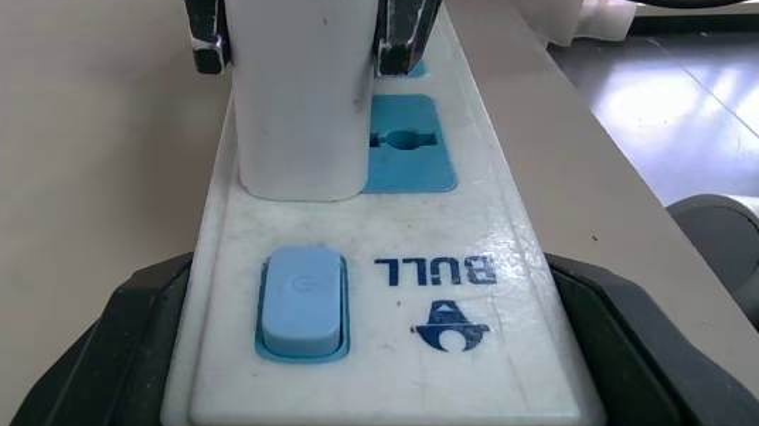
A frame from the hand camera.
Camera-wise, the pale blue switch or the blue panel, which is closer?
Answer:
The pale blue switch
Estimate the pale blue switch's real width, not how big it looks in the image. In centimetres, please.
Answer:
1.2 centimetres
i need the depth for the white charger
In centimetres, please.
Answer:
7.4 centimetres
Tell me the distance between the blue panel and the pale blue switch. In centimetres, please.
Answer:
5.0 centimetres
